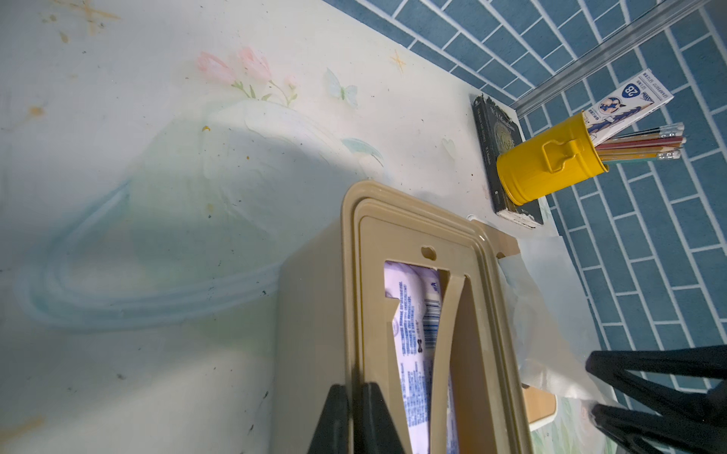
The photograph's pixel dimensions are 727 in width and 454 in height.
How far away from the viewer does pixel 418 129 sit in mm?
348

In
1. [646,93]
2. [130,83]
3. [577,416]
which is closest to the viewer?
[130,83]

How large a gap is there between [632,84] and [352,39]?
38.2 centimetres

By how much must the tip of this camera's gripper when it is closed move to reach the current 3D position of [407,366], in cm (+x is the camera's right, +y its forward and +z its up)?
(2.7, 3.7, -0.9)

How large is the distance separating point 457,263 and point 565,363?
0.439 feet

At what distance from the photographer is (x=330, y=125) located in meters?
0.25

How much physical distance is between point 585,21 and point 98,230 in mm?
741

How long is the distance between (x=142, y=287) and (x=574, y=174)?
1.644 ft

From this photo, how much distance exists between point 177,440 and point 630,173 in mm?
826

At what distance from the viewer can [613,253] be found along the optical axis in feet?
1.86

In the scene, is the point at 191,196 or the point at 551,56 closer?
the point at 191,196

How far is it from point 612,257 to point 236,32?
791 millimetres

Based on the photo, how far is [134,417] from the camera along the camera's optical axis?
12.6 cm

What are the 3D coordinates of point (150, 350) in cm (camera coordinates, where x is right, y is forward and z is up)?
(-10.9, 13.6, -5.3)

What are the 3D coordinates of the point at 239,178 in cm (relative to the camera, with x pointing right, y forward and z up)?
(-8.5, 18.7, 4.5)

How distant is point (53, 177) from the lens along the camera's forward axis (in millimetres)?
131

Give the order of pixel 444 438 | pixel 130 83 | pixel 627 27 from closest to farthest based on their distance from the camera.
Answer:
1. pixel 444 438
2. pixel 130 83
3. pixel 627 27

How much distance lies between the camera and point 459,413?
149 millimetres

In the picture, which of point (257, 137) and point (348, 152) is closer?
point (257, 137)

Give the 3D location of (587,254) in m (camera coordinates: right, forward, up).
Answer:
(0.552, 0.602, -0.025)

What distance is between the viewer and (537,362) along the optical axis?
0.702 ft

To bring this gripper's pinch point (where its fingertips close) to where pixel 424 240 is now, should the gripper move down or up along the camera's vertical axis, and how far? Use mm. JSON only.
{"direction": "up", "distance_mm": 52}

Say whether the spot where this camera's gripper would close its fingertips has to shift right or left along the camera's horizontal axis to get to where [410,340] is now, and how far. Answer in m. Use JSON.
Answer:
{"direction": "right", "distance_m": 0.030}

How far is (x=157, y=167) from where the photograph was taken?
15.9 centimetres

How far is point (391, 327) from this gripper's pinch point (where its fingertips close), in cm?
2.9

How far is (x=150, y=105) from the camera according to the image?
0.17 metres

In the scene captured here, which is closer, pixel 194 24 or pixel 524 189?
pixel 194 24
